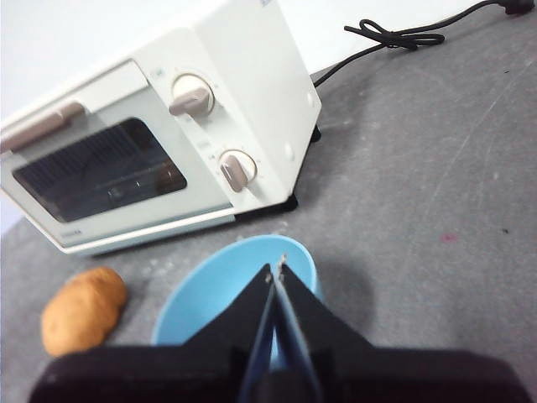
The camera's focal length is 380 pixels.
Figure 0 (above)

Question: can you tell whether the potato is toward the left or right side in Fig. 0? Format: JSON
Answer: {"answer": "left"}

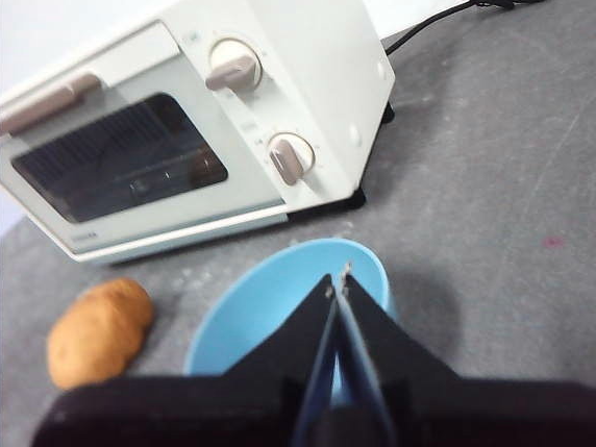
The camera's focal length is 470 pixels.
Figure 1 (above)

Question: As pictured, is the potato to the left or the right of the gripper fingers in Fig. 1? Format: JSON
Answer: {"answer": "left"}

